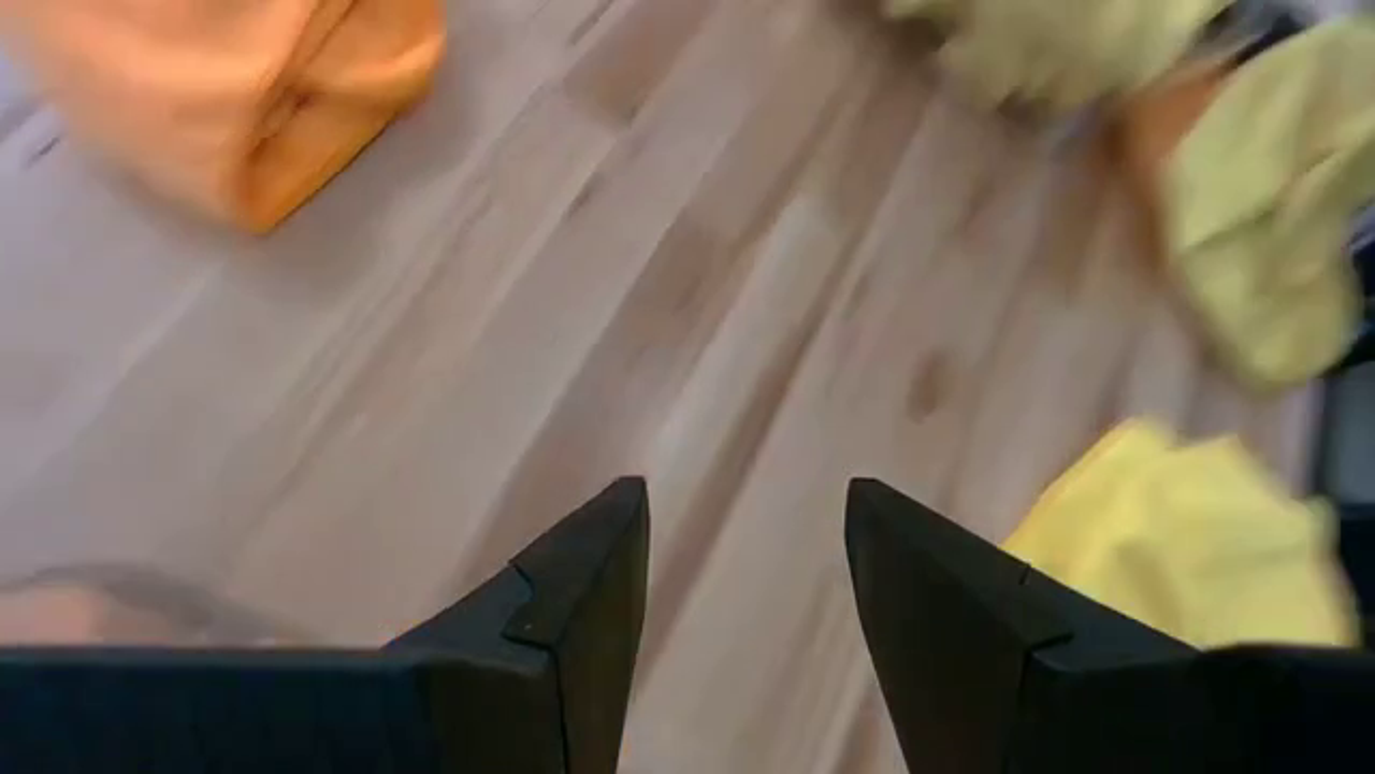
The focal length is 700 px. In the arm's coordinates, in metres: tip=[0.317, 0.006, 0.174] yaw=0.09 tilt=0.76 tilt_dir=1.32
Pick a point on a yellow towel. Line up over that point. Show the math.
Yellow towel: at (1167, 529)
Spot straight below the gripper: (576, 599)
Gap right in the image ≈ 0.262 m
Gap up in the image ≈ 0.033 m
Image right, in the arm's axes = (cos(yaw), sin(yaw)) = (cos(0.09), sin(0.09)) = (0.996, 0.090)
Image up, in the arm's axes = (-sin(yaw), cos(yaw)) = (-0.090, 0.996)
Move = gap right · image right + gap up · image up = 0.262 · (0.996, 0.090) + 0.033 · (-0.090, 0.996) = (0.258, 0.056) m
Goal = tip + move = (0.317, 0.006) + (0.258, 0.056) = (0.575, 0.062) m
Length of the move = √(0.258² + 0.056²) = 0.264 m
Lined up before the move (within 0.02 m)? 0.264 ≥ 0.02, so no
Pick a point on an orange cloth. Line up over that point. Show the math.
Orange cloth: at (230, 95)
Spot straight below the gripper: (576, 599)
Gap right in the image ≈ -0.140 m
Gap up in the image ≈ 0.162 m
Image right, in the arm's axes = (cos(yaw), sin(yaw)) = (cos(0.09), sin(0.09)) = (0.996, 0.090)
Image up, in the arm's axes = (-sin(yaw), cos(yaw)) = (-0.090, 0.996)
Move = gap right · image right + gap up · image up = -0.140 · (0.996, 0.090) + 0.162 · (-0.090, 0.996) = (-0.154, 0.149) m
Goal = tip + move = (0.317, 0.006) + (-0.154, 0.149) = (0.163, 0.155) m
Length of the move = √((-0.154)² + 0.149²) = 0.214 m
Lined up before the move (within 0.02 m)? 0.214 ≥ 0.02, so no
